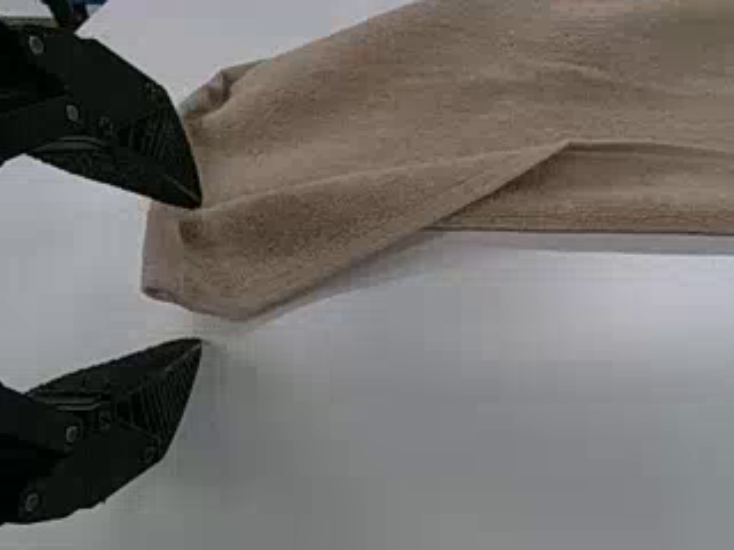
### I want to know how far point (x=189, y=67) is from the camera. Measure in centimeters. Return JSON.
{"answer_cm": 33.5}

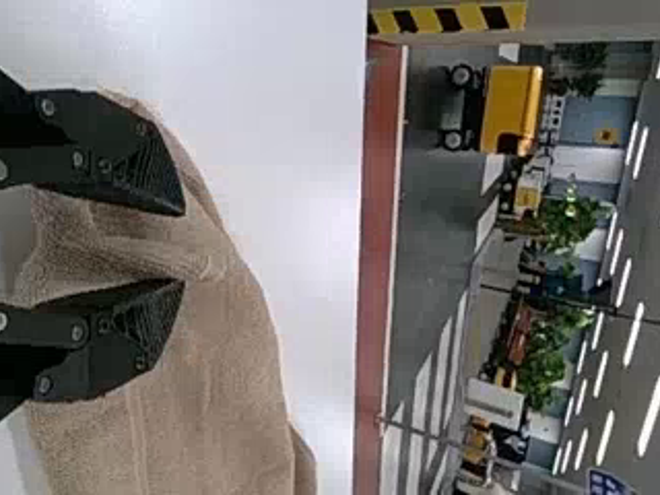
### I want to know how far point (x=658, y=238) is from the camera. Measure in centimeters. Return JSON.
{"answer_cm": 731.0}

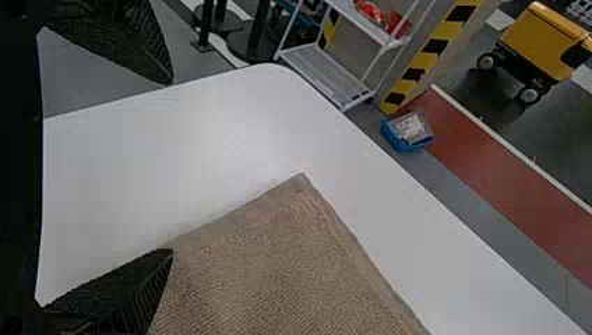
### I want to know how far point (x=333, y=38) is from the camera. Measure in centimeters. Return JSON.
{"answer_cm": 199.1}

